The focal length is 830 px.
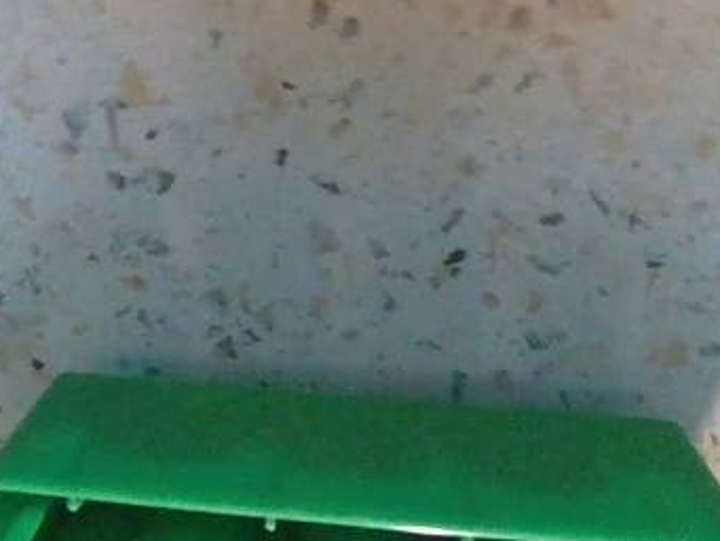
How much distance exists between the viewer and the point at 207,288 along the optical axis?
8.7 cm

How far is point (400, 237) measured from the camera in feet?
0.279

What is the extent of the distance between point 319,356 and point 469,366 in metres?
0.016

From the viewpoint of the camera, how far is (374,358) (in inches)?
3.52

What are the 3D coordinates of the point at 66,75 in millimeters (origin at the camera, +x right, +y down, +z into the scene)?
(-29, -19, 79)

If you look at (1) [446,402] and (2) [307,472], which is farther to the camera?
(1) [446,402]

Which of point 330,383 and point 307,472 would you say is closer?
point 307,472

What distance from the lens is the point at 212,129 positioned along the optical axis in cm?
8.1

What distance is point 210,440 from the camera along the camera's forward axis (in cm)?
7.3

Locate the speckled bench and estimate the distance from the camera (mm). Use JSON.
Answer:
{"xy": [298, 28], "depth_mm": 78}

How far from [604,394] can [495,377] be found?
0.012 m

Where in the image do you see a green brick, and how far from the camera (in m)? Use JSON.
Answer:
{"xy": [362, 525], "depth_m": 0.066}

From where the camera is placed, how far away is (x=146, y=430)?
0.243 feet

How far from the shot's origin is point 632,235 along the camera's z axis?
0.280 ft

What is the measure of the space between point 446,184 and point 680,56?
0.085 ft

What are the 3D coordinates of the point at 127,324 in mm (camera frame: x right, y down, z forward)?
(-25, 6, 88)

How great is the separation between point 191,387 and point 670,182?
0.173 feet

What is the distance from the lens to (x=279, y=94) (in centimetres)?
8.0
